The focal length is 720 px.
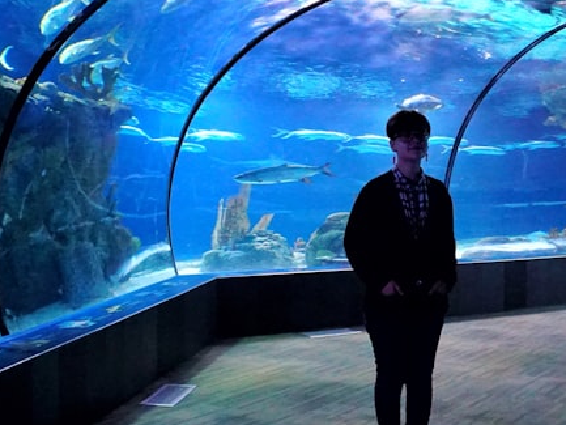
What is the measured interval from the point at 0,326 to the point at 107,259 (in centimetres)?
398

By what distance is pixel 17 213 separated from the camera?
773 cm

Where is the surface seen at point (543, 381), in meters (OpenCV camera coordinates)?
(2.38, 1.55, 6.42)

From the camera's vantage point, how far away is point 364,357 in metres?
7.55

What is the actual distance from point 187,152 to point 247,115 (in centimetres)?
370

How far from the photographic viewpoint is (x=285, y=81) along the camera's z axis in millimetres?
21839

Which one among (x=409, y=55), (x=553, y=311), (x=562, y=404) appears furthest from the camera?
(x=409, y=55)

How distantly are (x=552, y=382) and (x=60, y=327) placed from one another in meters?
4.21

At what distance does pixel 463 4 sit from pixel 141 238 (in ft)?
21.4

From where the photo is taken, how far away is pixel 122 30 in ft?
25.3

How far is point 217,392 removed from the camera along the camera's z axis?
6.42 metres

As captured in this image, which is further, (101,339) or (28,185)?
(28,185)

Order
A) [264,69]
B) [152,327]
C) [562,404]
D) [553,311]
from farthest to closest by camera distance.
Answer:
[264,69] > [553,311] > [152,327] > [562,404]

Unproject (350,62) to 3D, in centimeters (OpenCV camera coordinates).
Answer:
(177, -390, 1837)

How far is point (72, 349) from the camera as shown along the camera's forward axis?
541 cm

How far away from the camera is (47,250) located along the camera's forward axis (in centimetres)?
843

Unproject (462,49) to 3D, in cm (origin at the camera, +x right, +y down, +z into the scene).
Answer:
(406, -372, 1576)

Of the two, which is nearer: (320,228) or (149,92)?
(149,92)

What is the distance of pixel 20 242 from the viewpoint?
8.00 m

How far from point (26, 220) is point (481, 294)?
6.02 meters

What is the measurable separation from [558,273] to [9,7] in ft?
27.6

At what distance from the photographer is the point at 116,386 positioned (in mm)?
6108

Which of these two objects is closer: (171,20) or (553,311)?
(171,20)
